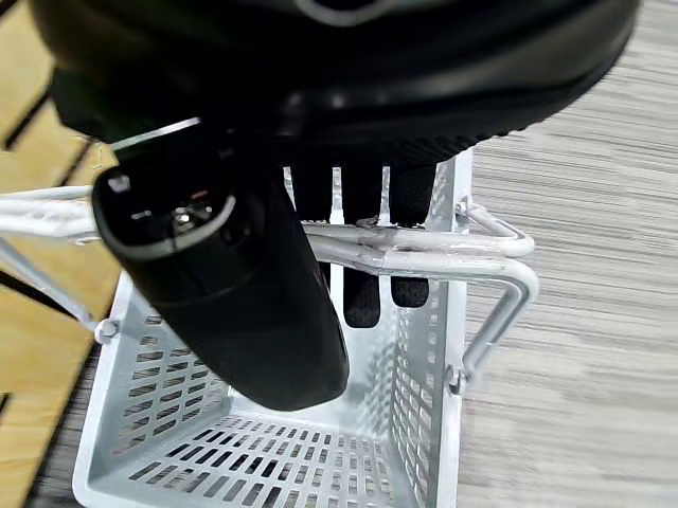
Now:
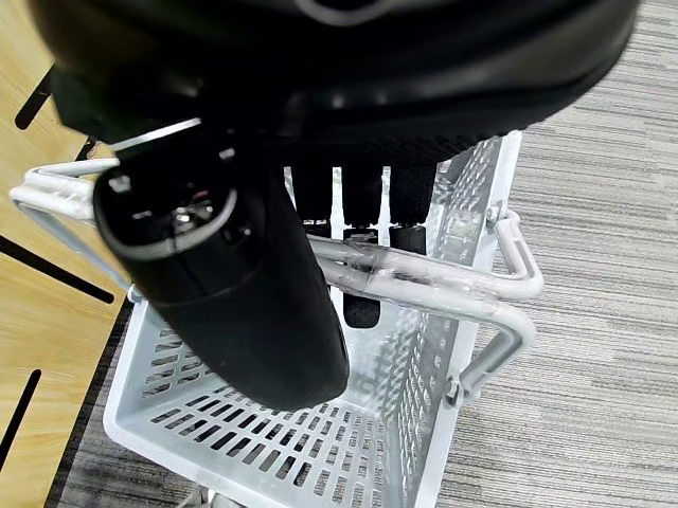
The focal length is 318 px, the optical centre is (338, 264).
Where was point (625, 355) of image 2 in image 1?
[594, 370]
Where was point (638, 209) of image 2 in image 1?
[606, 230]
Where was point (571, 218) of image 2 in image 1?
[544, 238]
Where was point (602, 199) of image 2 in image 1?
[573, 220]
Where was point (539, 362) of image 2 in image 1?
[513, 377]
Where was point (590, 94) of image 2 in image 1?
[563, 120]
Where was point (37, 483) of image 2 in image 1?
out of view
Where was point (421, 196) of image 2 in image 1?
on the gripper
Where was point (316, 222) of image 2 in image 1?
on the gripper
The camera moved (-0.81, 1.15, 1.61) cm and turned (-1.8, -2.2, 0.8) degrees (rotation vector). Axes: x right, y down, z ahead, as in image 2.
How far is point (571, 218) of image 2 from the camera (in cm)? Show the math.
Match in image 1: (544, 238)
Lens distortion: small
Without the rotation = (544, 238) rotated by (1.8, 2.2, -0.8) degrees = (562, 224)
Parallax in x = 562 - 571 = -9 px, too small to triangulate
Depth by eye: about 70.2 cm
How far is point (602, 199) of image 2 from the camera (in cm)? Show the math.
Match in image 1: (573, 220)
Lens distortion: small
Without the rotation = (573, 220) rotated by (1.8, 2.2, -0.8) degrees = (593, 205)
Parallax in x = 593 - 602 = -9 px, too small to triangulate
Depth by eye: about 72.1 cm
